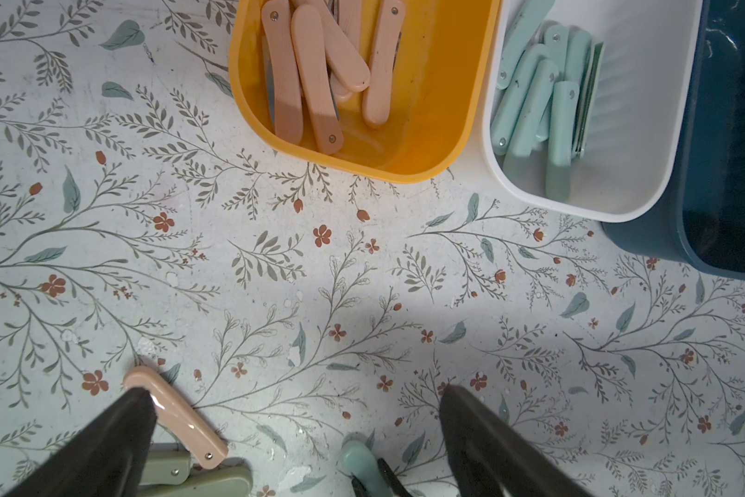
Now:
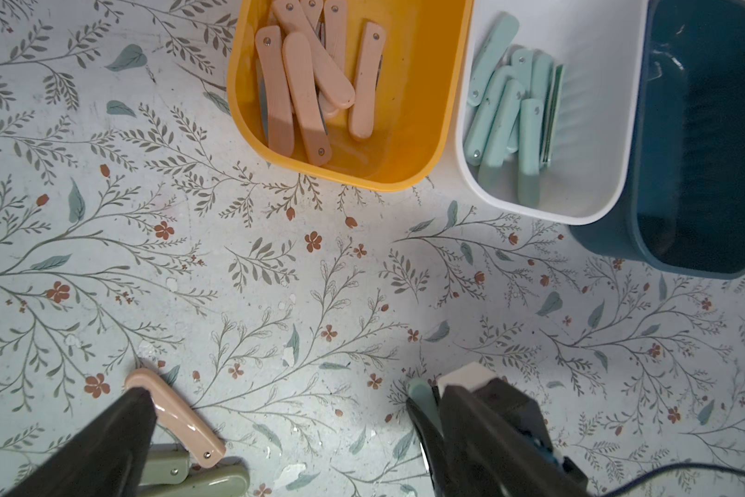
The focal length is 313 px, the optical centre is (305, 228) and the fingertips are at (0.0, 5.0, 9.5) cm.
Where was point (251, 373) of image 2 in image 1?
[255, 373]
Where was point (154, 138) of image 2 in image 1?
[152, 123]
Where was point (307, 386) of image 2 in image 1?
[313, 387]
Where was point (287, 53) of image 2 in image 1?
[296, 29]
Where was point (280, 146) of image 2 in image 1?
[288, 132]
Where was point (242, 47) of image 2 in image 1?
[246, 22]
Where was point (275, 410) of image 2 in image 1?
[280, 411]
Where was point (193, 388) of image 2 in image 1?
[194, 387]
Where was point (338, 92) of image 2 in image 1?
[351, 72]
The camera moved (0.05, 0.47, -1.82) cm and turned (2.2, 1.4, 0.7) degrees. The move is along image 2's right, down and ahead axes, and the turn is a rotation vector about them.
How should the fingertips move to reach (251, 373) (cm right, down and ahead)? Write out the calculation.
Match in image 1: (255, 373)
Lens distortion: small
Corrected for the turn = (255, 373) rotated by (-2.2, -1.4, -0.7) degrees = (248, 389)
Shift in y = 389 − 373 = 16 px
Pixels from centre = 389 − 228 = 161 px
Depth = (focal length × move down − pixels from centre × move ahead) ÷ shift = (313 × 0.47 − 161 × (-1.82)) ÷ 16 = (147.11 − (-293.02)) ÷ 16 = 440.13 ÷ 16 = 27.5 cm
Right of the camera ≈ -4.7 cm
Down from the camera ≈ 12.0 cm
Offset = (right, down, depth) − fingertips = (-4.7, 12.0, 27.5) − (0.0, 5.0, 9.5) = (-4.7, 7.0, 18.0) cm
Is that point where the fingertips would close? no
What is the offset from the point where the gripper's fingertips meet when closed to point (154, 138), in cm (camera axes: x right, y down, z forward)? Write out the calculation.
Match in image 1: (152, 123)
Lens distortion: small
Corrected for the turn = (152, 123) rotated by (-2.2, -1.4, -0.7) degrees = (143, 137)
Shift in x = 143 − 154 = -11 px
Pixels from centre = 143 − 305 = -162 px
Depth = (focal length × move right − pixels from centre × move ahead) ÷ shift = (313 × 0.05 − (-162) × (-1.82)) ÷ (-11) = (15.65 − 294.84) ÷ (-11) = -279.19 ÷ (-11) = 25.4 cm
Right of the camera ≈ -12.2 cm
Down from the camera ≈ -6.8 cm
Offset = (right, down, depth) − fingertips = (-12.2, -6.8, 25.4) − (0.0, 5.0, 9.5) = (-12.2, -11.8, 15.9) cm
Is that point where the fingertips would close? no
